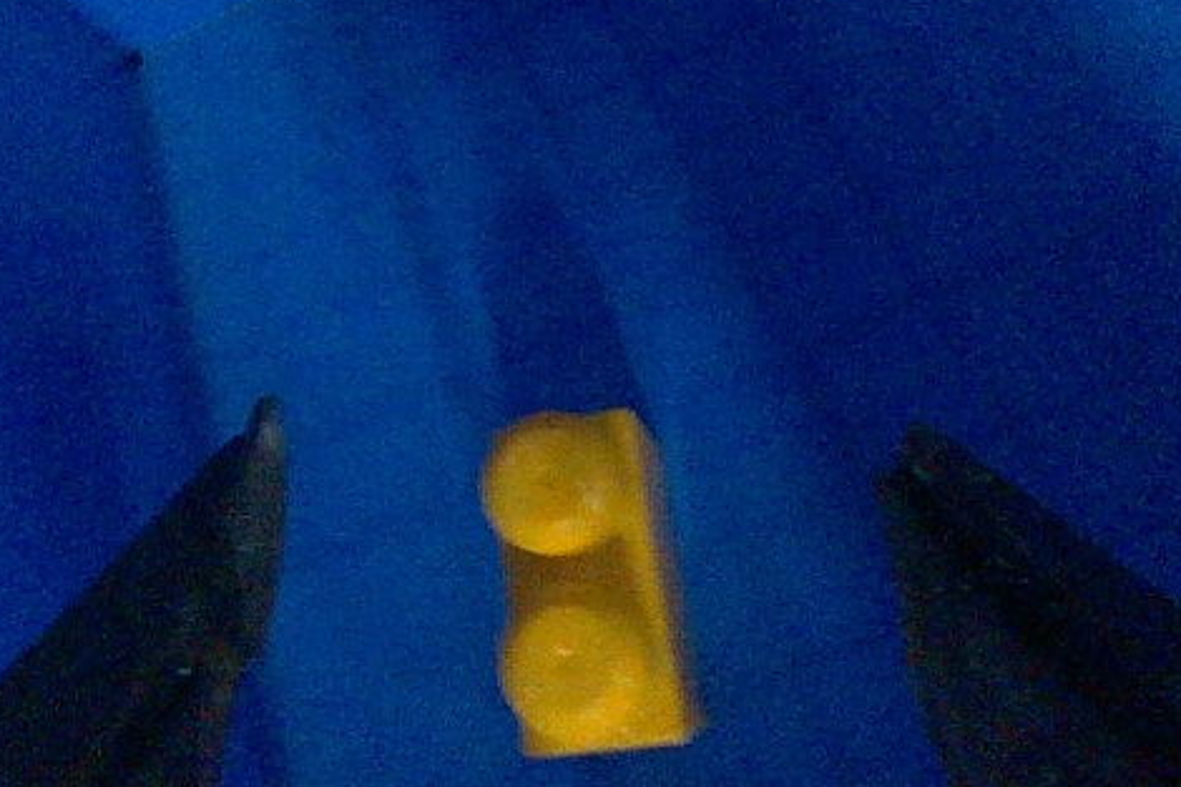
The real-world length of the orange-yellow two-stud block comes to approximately 0.06 m.
